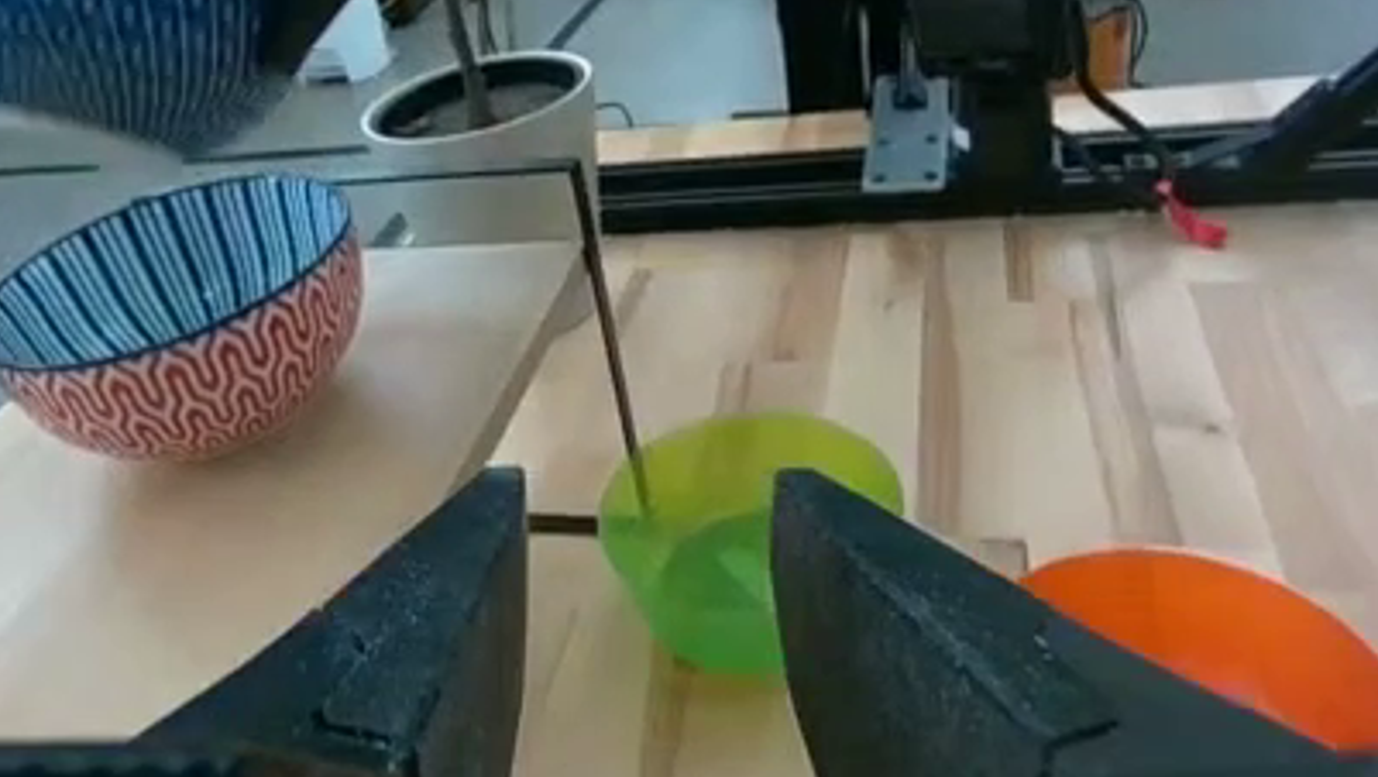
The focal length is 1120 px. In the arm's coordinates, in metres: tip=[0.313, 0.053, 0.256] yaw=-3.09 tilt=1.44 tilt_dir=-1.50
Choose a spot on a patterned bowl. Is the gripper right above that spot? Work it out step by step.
Patterned bowl: at (201, 376)
Going straight down, the gripper lands: below the picture
Error right in the picture ≈ -0.119 m
Error up in the picture ≈ 0.175 m
Picture right, in the arm's axes = (cos(yaw), sin(yaw)) = (cos(-3.09), sin(-3.09)) = (-0.999, -0.052)
Picture up, in the arm's axes = (-sin(yaw), cos(yaw)) = (0.052, -0.999)
Move = error right × picture right + error up × picture up = -0.119 × (-0.999, -0.052) + 0.175 × (0.052, -0.999) = (0.128, -0.169) m
Target = tip + move = (0.313, 0.053) + (0.128, -0.169) = (0.441, -0.116) m
Distance to move = √(0.128² + (-0.169)²) = 0.212 m
Lined up (within 0.02 m)? 0.212 ≥ 0.02, so no
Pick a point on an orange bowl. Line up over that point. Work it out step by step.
Orange bowl: at (1183, 606)
Going straight down, the gripper lands: below the picture
Error right in the picture ≈ 0.162 m
Error up in the picture ≈ 0.195 m
Picture right, in the arm's axes = (cos(yaw), sin(yaw)) = (cos(-3.09), sin(-3.09)) = (-0.999, -0.052)
Picture up, in the arm's axes = (-sin(yaw), cos(yaw)) = (0.052, -0.999)
Move = error right × picture right + error up × picture up = 0.162 × (-0.999, -0.052) + 0.195 × (0.052, -0.999) = (-0.152, -0.203) m
Target = tip + move = (0.313, 0.053) + (-0.152, -0.203) = (0.161, -0.150) m
Distance to move = √((-0.152)² + (-0.203)²) = 0.254 m
Already lined up (within 0.02 m)? 0.254 ≥ 0.02, so no
